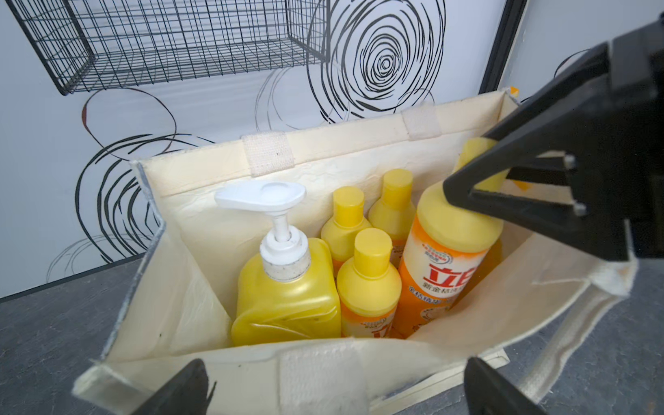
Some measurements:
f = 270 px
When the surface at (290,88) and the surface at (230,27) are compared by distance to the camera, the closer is the surface at (230,27).
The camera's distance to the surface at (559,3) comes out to 21.5 in.
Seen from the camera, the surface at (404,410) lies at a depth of 12.7 in.
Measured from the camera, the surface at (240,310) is 8.2 in away.
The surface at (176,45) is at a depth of 15.8 in.
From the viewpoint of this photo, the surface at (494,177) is 5.8 in away.
